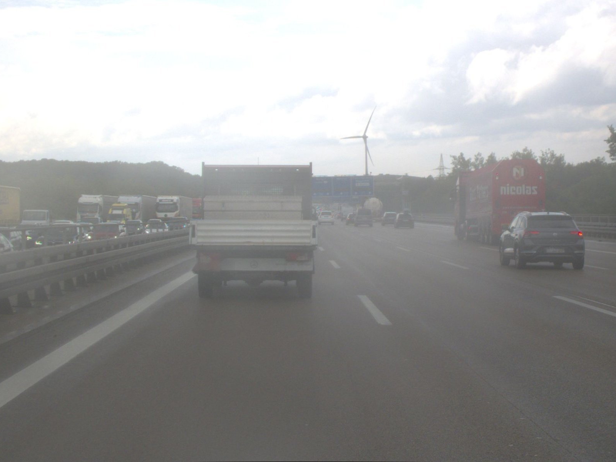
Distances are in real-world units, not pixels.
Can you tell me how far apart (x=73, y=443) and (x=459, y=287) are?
60.8 feet

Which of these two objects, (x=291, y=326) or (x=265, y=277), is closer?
(x=291, y=326)

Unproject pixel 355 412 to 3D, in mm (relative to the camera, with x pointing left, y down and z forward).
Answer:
(-368, 1383, 10150)

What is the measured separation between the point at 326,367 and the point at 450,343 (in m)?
2.75

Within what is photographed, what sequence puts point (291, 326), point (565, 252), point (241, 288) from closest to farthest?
point (291, 326), point (241, 288), point (565, 252)

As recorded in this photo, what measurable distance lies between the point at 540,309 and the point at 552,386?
29.8 ft

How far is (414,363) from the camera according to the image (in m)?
13.2

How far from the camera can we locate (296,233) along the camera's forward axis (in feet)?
65.4

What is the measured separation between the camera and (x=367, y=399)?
429 inches

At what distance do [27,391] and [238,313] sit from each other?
8.54 meters

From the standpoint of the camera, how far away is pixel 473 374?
40.7 ft

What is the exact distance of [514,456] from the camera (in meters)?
8.35

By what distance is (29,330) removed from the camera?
15844mm

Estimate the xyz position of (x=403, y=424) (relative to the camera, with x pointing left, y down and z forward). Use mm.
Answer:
(-685, 1381, 9509)

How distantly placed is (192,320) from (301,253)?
95.8 inches

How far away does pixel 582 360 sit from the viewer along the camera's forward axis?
13760 millimetres

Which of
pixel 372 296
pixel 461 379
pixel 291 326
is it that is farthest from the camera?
pixel 372 296

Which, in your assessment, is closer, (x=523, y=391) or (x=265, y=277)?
(x=523, y=391)

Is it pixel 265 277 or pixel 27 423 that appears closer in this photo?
pixel 27 423

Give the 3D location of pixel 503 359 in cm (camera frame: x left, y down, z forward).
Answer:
(-201, 132, 1362)

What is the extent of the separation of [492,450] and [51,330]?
8.97 m

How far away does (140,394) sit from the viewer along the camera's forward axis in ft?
36.0

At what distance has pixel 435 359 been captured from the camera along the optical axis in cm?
1364
